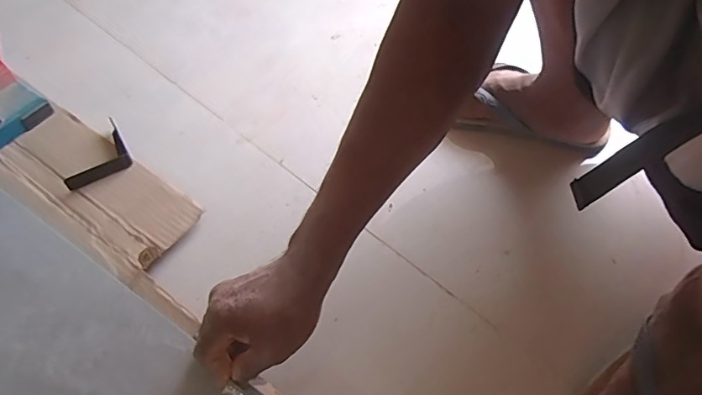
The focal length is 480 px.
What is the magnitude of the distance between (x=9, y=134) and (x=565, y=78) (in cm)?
65.7

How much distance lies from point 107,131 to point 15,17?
0.908ft

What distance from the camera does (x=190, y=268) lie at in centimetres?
50.3

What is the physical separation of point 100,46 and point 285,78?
0.27 m

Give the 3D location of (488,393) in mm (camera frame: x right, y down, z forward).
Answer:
(129, 185, 454)

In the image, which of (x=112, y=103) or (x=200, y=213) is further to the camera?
(x=112, y=103)

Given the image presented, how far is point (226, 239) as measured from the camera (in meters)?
0.53

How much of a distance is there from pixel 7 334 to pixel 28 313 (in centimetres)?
2.2

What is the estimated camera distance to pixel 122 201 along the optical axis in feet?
1.78

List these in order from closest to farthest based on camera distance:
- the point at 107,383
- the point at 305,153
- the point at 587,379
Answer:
the point at 107,383 → the point at 587,379 → the point at 305,153

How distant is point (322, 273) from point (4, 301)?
1.001 feet

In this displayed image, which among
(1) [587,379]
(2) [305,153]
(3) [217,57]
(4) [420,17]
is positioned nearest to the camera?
(4) [420,17]

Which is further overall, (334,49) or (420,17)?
(334,49)

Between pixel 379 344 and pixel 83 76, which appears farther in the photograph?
pixel 83 76

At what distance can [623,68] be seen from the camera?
36.1 cm

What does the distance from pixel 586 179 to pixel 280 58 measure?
1.606 feet

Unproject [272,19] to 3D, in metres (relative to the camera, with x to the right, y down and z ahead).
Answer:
(-0.121, -0.273, 0.741)

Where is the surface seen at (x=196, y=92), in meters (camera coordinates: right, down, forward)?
(-0.210, -0.143, 0.656)

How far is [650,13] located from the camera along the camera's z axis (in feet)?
1.14

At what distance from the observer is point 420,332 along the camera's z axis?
1.579 ft

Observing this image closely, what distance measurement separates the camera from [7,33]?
683mm

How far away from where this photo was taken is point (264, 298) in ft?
1.22

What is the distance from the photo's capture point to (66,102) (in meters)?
0.62
